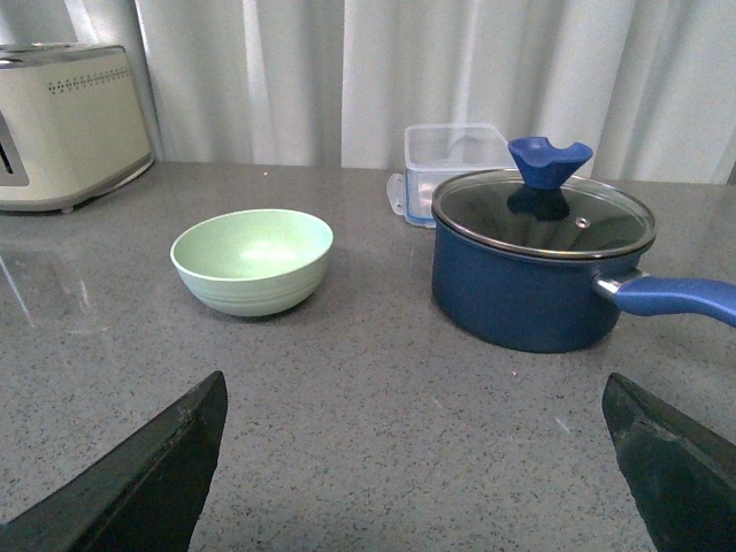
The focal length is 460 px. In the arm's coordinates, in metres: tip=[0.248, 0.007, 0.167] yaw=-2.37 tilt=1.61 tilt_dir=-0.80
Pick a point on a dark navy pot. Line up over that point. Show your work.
Dark navy pot: at (539, 270)
Where the gripper would land: below the picture
Error right in the picture ≈ 0.103 m
Error up in the picture ≈ 0.197 m
Picture right, in the arm's axes = (cos(yaw), sin(yaw)) = (cos(-2.37), sin(-2.37)) = (-0.717, -0.697)
Picture up, in the arm's axes = (-sin(yaw), cos(yaw)) = (0.697, -0.717)
Move = error right × picture right + error up × picture up = 0.103 × (-0.717, -0.697) + 0.197 × (0.697, -0.717) = (0.063, -0.213) m
New position = tip + move = (0.248, 0.007) + (0.063, -0.213) = (0.311, -0.206) m
Distance to move = √(0.063² + (-0.213)²) = 0.222 m
Lined up before the move (within 0.02 m)? 0.222 ≥ 0.02, so no
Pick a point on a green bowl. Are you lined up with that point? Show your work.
Green bowl: at (254, 260)
Where the gripper would land: below the picture
Error right in the picture ≈ -0.124 m
Error up in the picture ≈ 0.323 m
Picture right, in the arm's axes = (cos(yaw), sin(yaw)) = (cos(-2.37), sin(-2.37)) = (-0.717, -0.697)
Picture up, in the arm's axes = (-sin(yaw), cos(yaw)) = (0.697, -0.717)
Move = error right × picture right + error up × picture up = -0.124 × (-0.717, -0.697) + 0.323 × (0.697, -0.717) = (0.314, -0.145) m
New position = tip + move = (0.248, 0.007) + (0.314, -0.145) = (0.562, -0.138) m
Distance to move = √(0.314² + (-0.145)²) = 0.346 m
Lined up (within 0.02 m)? 0.346 ≥ 0.02, so no
